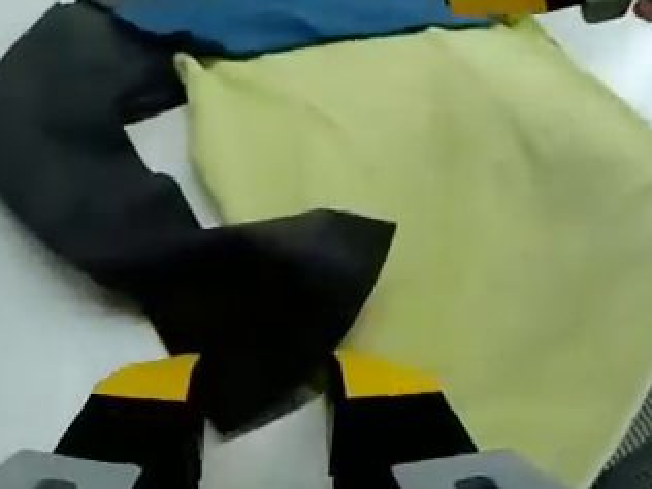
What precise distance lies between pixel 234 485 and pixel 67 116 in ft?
0.529

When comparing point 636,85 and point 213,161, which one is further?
point 636,85

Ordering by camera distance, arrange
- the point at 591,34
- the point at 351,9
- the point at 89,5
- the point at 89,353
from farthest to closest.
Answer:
the point at 591,34 > the point at 351,9 > the point at 89,5 > the point at 89,353

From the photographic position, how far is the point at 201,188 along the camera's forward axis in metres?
0.170

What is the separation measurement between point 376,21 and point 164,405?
0.278m

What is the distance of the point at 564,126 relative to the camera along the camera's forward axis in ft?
0.849

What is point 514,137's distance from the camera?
23.6 cm

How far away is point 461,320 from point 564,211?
0.329ft

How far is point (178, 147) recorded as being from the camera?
181 millimetres

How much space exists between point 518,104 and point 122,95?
239 millimetres

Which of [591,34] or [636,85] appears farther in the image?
[591,34]

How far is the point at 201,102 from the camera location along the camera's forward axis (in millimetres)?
192

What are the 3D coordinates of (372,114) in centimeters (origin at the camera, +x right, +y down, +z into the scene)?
(2.5, -6.6, 21.9)

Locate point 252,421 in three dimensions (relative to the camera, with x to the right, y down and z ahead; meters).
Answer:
(-0.021, 0.056, 0.127)

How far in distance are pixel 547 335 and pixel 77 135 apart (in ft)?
0.709

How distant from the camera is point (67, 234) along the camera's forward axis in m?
0.130

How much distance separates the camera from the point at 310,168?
187 millimetres

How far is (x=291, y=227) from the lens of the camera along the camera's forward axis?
5.13 inches

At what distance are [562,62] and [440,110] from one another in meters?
0.184

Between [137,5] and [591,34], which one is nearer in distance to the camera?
[137,5]

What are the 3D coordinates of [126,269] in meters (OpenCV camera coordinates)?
(-0.061, 0.009, 0.127)

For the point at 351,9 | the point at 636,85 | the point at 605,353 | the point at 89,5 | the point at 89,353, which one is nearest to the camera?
the point at 89,353

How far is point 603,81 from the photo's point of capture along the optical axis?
0.330 metres
